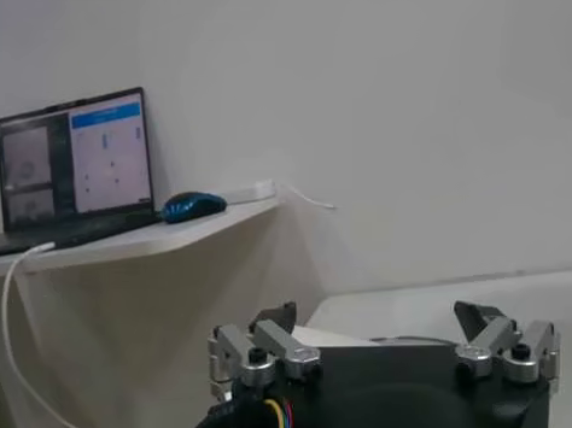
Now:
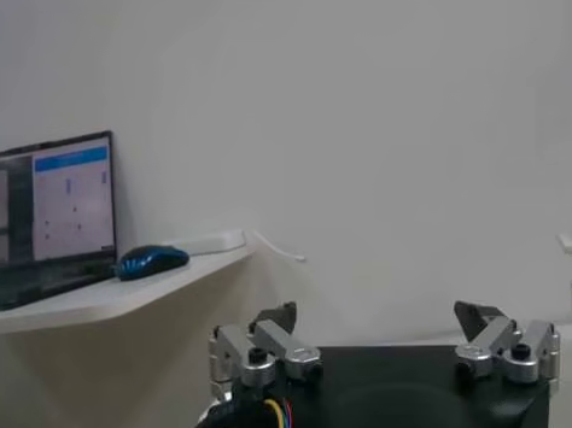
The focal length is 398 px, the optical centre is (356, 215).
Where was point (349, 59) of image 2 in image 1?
[374, 8]
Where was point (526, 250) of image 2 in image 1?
[549, 197]
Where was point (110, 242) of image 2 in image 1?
[147, 195]
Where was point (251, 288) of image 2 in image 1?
[281, 237]
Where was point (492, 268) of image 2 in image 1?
[515, 215]
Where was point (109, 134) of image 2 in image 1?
[140, 90]
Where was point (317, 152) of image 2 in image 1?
[344, 103]
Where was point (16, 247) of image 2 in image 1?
[60, 201]
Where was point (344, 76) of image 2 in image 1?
[370, 26]
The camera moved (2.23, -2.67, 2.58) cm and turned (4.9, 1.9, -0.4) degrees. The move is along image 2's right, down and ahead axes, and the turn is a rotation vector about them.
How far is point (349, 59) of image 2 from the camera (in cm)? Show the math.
In image 1: (374, 8)
Lens distortion: small
Corrected for the turn = (374, 8) rotated by (-4.9, -1.9, 0.4) degrees = (362, 50)
Disparity in x = 362 - 349 = 13 px
Pixels from centre = 362 - 356 = 6 px
Depth = (focal length × move right - pixels from centre × move ahead) / disparity = (398 × 2.23 - 6 × 2.58) / 13 = (887.54 - 15.48) / 13 = 872.06 / 13 = 67.1 cm
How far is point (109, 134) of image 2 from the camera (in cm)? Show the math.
In image 1: (140, 90)
Lens distortion: small
Corrected for the turn = (140, 90) rotated by (-4.9, -1.9, 0.4) degrees = (129, 123)
Disparity in x = 129 - 109 = 20 px
Pixels from centre = 129 - 356 = -227 px
Depth = (focal length × move right - pixels from centre × move ahead) / disparity = (398 × 2.23 - (-227) × 2.58) / 20 = (887.54 - (-585.66)) / 20 = 1473.2 / 20 = 73.7 cm
